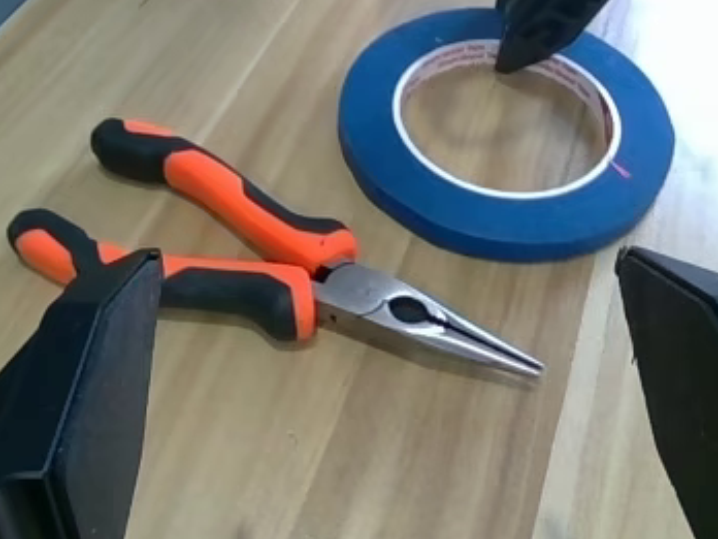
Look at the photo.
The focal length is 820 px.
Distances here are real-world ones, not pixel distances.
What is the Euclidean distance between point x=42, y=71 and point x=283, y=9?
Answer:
9.9 cm.
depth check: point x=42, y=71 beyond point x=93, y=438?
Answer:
Yes.
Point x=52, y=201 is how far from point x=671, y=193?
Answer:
21.2 cm.
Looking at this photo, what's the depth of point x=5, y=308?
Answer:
23.9 cm.
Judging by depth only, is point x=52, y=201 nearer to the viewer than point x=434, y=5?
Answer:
Yes.
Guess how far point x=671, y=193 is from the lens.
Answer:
28.5 cm.
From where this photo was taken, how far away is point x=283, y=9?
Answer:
33.3 cm.
